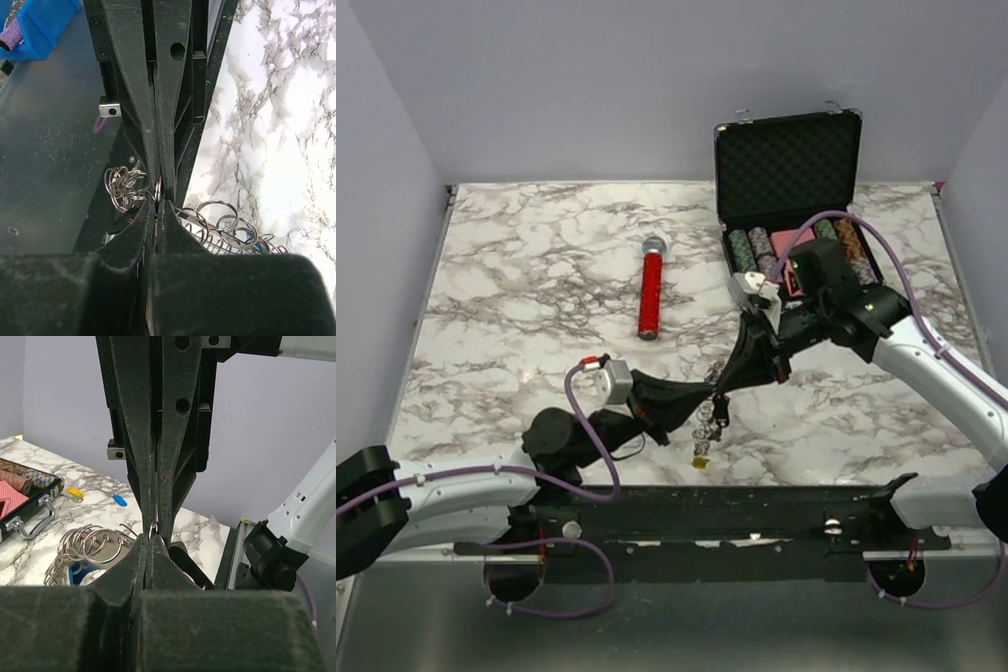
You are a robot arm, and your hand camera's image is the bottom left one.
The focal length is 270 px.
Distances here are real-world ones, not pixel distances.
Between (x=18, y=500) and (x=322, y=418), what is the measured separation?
2.154 ft

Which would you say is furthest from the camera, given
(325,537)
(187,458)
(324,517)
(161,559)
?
(325,537)

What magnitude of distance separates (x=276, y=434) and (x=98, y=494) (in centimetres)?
45.0

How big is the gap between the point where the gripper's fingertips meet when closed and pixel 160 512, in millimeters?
17

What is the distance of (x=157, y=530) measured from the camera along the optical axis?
153 mm

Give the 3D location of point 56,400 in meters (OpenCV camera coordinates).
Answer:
(-0.329, -0.304, 0.797)

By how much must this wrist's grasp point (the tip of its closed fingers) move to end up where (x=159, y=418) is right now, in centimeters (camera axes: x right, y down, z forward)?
(0.5, -6.9, 0.8)

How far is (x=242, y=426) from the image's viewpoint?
665 millimetres

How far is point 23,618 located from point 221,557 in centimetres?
58.3

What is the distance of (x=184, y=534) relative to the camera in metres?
0.627

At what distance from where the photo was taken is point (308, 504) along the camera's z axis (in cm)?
37.9

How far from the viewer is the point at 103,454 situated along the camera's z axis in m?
0.815

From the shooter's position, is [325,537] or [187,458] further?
[325,537]

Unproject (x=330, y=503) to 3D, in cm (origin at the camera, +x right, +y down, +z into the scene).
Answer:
(21.8, 0.0, 37.0)

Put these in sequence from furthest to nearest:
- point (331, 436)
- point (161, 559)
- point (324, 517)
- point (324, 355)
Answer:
point (331, 436)
point (324, 517)
point (324, 355)
point (161, 559)

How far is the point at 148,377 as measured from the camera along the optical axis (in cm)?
14.8

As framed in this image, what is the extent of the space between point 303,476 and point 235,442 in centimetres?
18.1

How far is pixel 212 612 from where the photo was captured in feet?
0.104

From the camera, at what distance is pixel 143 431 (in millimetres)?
153

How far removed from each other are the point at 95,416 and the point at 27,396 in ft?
0.784

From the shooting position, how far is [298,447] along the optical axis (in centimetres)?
64.3

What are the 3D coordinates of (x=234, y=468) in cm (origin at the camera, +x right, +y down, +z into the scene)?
(17.0, -9.3, 71.0)

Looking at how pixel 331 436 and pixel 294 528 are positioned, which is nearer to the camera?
pixel 294 528

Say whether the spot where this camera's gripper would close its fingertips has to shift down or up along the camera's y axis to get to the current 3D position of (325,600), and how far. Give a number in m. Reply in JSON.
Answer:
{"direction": "down", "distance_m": 0.175}

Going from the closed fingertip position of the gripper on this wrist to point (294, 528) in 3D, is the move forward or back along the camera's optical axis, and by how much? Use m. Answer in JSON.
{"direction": "forward", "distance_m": 0.241}
